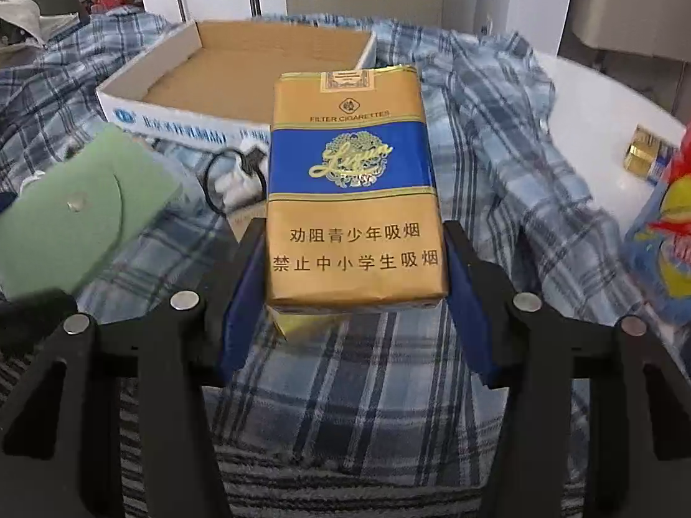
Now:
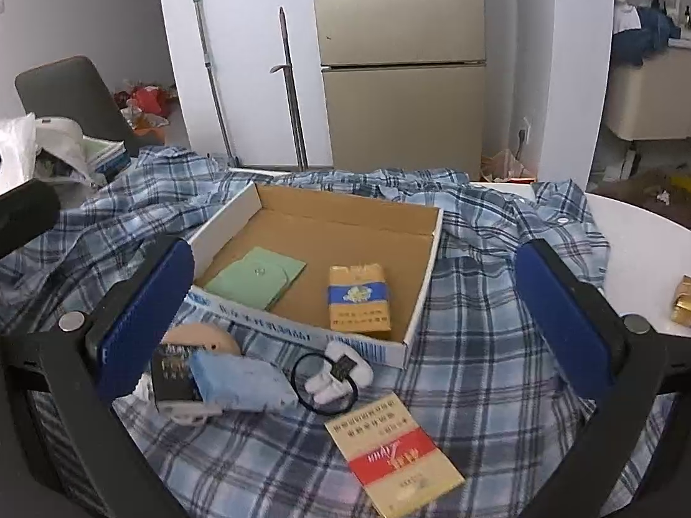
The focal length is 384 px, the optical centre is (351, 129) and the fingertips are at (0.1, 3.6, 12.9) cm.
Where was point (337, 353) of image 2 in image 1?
[248, 147]
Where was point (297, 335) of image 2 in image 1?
[214, 138]
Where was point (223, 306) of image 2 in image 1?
[146, 117]
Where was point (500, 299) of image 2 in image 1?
[431, 115]
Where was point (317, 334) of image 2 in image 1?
[233, 132]
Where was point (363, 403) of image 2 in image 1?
[269, 195]
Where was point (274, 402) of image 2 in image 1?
[178, 198]
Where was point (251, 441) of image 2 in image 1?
[151, 241]
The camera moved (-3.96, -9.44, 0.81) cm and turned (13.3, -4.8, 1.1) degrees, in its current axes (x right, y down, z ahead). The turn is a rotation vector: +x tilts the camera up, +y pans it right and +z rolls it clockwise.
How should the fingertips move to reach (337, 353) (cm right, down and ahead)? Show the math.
In image 1: (248, 147)
Lens distortion: too large to triangulate
Estimated depth ≈ 25.3 cm
Right of the camera ≈ -1.0 cm
Down from the camera ≈ 16.9 cm
From the fingertips = (right, down, depth) − fingertips = (-1.0, 16.9, 25.3) − (0.1, 3.6, 12.9) = (-1.1, 13.3, 12.4) cm
Is that point where the fingertips would close? no
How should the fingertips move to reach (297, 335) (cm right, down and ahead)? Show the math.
In image 1: (214, 138)
Lens distortion: too large to triangulate
Estimated depth ≈ 28.5 cm
Right of the camera ≈ -4.5 cm
Down from the camera ≈ 17.2 cm
From the fingertips = (right, down, depth) − fingertips = (-4.5, 17.2, 28.5) − (0.1, 3.6, 12.9) = (-4.6, 13.6, 15.6) cm
Is that point where the fingertips would close? no
